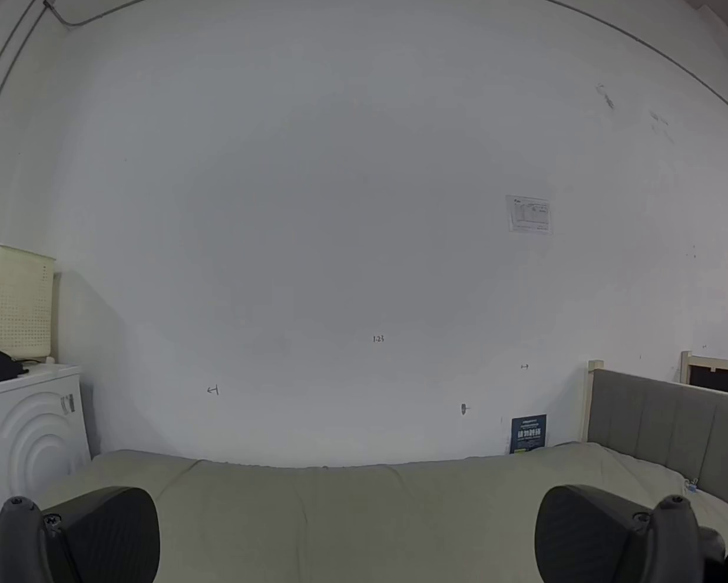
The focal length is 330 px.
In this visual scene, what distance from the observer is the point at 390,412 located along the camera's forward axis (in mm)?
1203

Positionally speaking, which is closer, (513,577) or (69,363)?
(513,577)

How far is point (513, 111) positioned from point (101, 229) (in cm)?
198.6

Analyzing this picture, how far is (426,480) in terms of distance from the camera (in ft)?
3.191

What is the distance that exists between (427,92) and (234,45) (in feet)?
3.210

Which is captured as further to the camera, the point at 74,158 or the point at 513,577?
the point at 74,158

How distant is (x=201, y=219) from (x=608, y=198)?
189.0 centimetres

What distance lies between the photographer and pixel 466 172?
1.329 m

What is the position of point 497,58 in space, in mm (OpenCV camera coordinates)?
(703, -1237, 1417)

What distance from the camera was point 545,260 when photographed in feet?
4.320

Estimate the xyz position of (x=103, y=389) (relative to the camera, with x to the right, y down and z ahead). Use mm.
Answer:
(-1142, 402, 1133)

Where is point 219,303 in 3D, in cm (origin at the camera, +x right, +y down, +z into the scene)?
(-55.3, 3.8, 120.7)

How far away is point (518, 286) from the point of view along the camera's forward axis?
1296 mm

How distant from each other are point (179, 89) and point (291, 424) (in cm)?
161.9

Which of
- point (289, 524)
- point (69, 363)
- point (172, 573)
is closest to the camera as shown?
point (172, 573)

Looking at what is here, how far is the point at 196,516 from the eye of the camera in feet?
2.210

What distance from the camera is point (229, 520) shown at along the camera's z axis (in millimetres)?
678

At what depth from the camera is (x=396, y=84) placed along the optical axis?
53.15 inches

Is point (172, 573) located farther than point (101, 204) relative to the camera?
No

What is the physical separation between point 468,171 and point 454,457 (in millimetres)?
1176

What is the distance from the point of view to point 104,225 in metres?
1.203

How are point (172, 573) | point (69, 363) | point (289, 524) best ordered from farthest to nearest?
1. point (69, 363)
2. point (289, 524)
3. point (172, 573)
